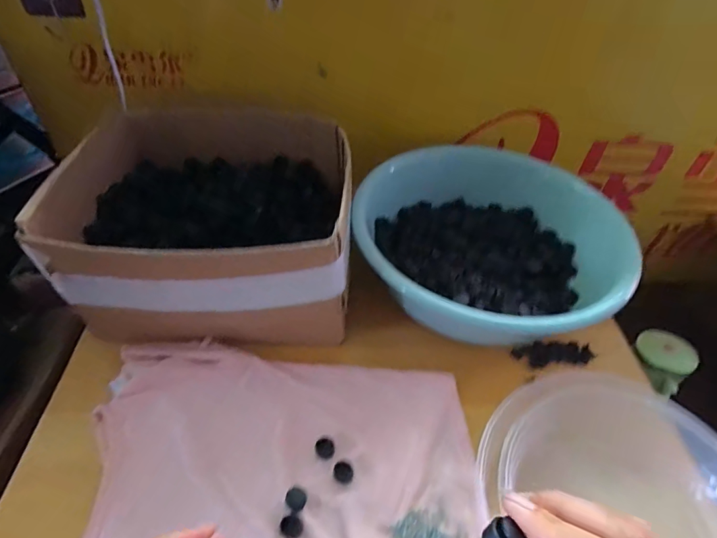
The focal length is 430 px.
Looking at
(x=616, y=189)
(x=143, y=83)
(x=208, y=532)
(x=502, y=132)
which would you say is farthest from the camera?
(x=616, y=189)

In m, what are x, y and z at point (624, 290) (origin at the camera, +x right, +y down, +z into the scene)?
(0.253, 0.020, 0.404)

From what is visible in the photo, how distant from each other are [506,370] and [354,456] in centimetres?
18.4

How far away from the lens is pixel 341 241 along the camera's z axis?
36.2 cm

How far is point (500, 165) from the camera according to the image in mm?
528

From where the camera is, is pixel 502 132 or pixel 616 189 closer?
pixel 502 132

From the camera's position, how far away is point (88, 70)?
0.52 m

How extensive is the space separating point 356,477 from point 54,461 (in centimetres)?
26.8

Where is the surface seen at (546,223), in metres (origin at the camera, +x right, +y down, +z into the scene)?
(0.245, -0.059, 0.556)

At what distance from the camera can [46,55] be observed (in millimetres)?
486

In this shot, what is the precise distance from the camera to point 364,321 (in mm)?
459

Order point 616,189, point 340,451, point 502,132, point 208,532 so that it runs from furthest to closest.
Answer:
point 616,189 > point 502,132 > point 340,451 > point 208,532

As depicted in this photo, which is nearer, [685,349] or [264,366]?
[264,366]

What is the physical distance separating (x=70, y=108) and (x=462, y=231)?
0.52m

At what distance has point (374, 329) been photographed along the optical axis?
0.46m

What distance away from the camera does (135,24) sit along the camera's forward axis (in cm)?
47.5

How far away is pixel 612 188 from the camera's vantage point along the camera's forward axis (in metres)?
0.68

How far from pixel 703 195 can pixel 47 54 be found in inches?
37.59

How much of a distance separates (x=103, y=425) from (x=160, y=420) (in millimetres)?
48

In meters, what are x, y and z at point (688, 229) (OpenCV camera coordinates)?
(0.581, -0.069, 0.750)

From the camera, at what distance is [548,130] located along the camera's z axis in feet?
1.98

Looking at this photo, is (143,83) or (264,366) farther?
(143,83)

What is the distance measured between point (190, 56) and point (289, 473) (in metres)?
0.48
